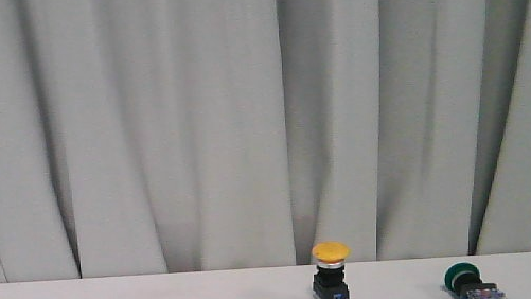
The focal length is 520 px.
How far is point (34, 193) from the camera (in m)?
0.647
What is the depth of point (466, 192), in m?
0.646
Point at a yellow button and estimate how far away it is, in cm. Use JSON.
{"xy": [332, 251], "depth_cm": 52.9}
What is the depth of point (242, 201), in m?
0.645
